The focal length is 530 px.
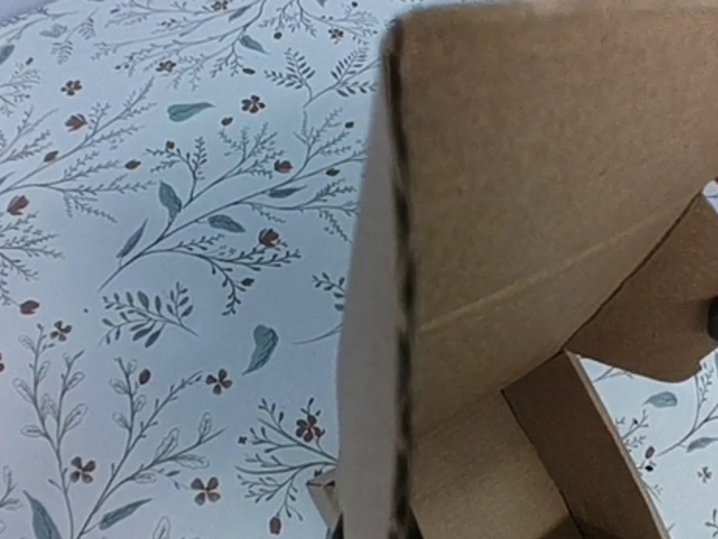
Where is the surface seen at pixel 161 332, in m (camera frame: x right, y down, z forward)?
(-0.103, 0.033, 0.263)

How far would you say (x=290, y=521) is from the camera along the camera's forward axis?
0.226 metres

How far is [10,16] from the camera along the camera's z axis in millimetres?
378

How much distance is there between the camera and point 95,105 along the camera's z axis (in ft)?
1.096

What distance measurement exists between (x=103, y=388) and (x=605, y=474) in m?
0.237

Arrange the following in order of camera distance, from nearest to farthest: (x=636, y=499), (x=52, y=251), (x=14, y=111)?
1. (x=636, y=499)
2. (x=52, y=251)
3. (x=14, y=111)

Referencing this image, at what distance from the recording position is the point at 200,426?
0.796ft

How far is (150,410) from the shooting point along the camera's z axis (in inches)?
9.54

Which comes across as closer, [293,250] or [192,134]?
[293,250]

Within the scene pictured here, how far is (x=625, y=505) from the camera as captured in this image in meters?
0.188

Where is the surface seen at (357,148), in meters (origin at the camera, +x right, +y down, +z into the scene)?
(-0.001, -0.079, 0.342)

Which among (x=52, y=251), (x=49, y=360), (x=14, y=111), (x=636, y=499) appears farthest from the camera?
(x=14, y=111)

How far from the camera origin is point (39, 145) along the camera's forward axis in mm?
311

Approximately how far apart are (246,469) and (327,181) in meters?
0.177

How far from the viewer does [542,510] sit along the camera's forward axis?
216 millimetres

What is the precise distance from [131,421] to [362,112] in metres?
0.247

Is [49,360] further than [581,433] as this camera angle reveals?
Yes

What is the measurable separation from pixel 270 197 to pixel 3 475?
0.218 metres

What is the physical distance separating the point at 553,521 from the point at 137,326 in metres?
0.228

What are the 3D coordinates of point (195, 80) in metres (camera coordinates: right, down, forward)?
(-0.119, -0.136, 0.356)

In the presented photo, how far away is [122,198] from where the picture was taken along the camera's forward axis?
0.982 feet

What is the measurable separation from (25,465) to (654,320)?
283 millimetres

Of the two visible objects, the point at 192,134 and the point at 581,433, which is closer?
the point at 581,433
